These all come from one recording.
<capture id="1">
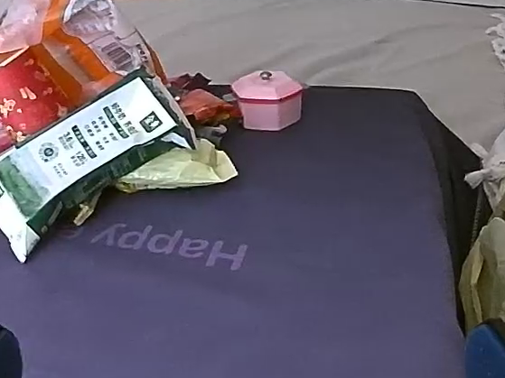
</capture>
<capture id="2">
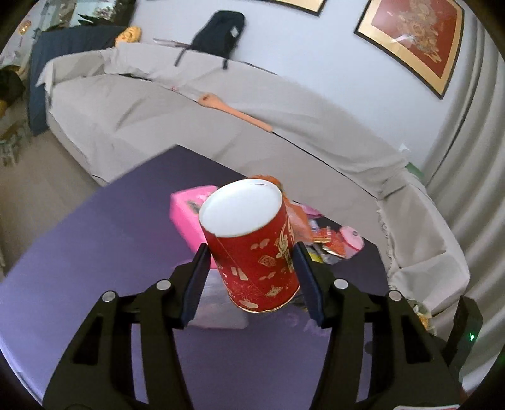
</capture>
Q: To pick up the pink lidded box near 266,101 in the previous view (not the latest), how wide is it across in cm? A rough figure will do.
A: 6 cm.
